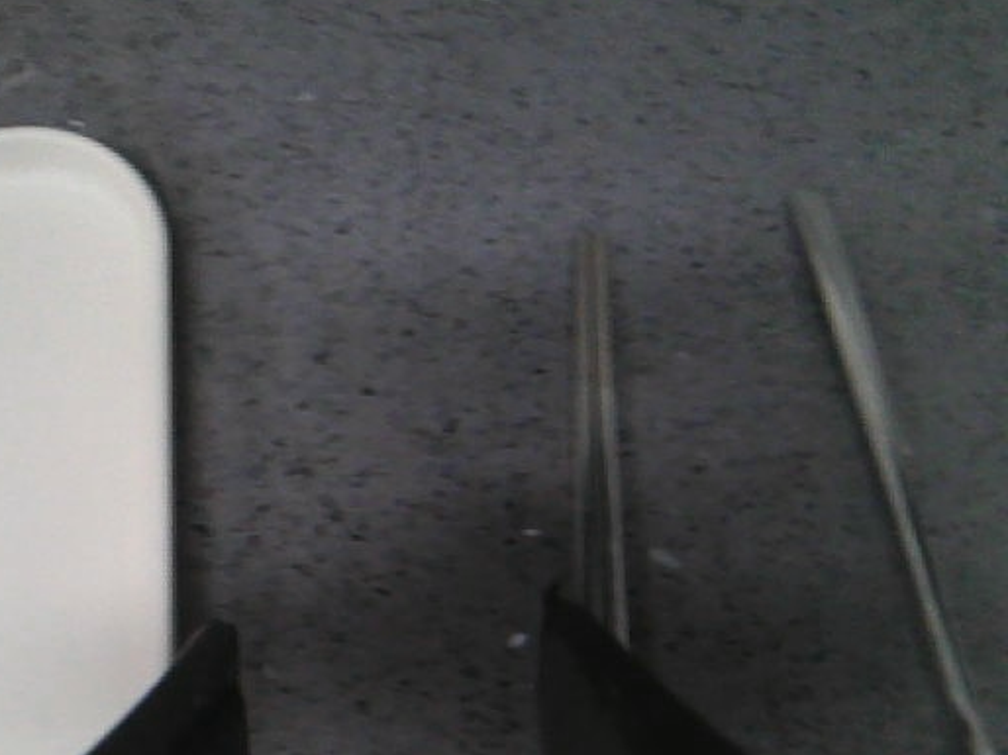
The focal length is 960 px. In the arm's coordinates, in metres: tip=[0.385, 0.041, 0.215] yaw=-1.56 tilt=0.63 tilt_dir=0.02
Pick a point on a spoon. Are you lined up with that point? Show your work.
Spoon: at (873, 404)
Going straight down, the gripper lands at: (402, 688)
Gap right in the image ~ 0.112 m
Gap up in the image ~ 0.063 m
Image right, in the arm's axes = (cos(yaw), sin(yaw)) = (cos(-1.56), sin(-1.56)) = (0.011, -1.000)
Image up, in the arm's axes = (-sin(yaw), cos(yaw)) = (1.000, 0.011)
Move = gap right * image right + gap up * image up = 0.112 * (0.011, -1.000) + 0.063 * (1.000, 0.011) = (0.064, -0.111) m
Goal = tip + move = (0.385, 0.041) + (0.064, -0.111) = (0.449, -0.070) m
Distance to move = sqrt(0.064**2 + (-0.111)**2) = 0.128 m
Lined up (within 0.02 m)? 0.128 >= 0.02, so no
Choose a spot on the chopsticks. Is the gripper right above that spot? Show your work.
Chopsticks: at (606, 422)
Going straight down, the gripper lands at: (402, 688)
Gap right in the image ~ 0.050 m
Gap up in the image ~ 0.059 m
Image right, in the arm's axes = (cos(yaw), sin(yaw)) = (cos(-1.56), sin(-1.56)) = (0.011, -1.000)
Image up, in the arm's axes = (-sin(yaw), cos(yaw)) = (1.000, 0.011)
Move = gap right * image right + gap up * image up = 0.050 * (0.011, -1.000) + 0.059 * (1.000, 0.011) = (0.060, -0.049) m
Goal = tip + move = (0.385, 0.041) + (0.060, -0.049) = (0.445, -0.008) m
Distance to move = sqrt(0.060**2 + (-0.049)**2) = 0.077 m
Lined up (within 0.02 m)? 0.077 >= 0.02, so no
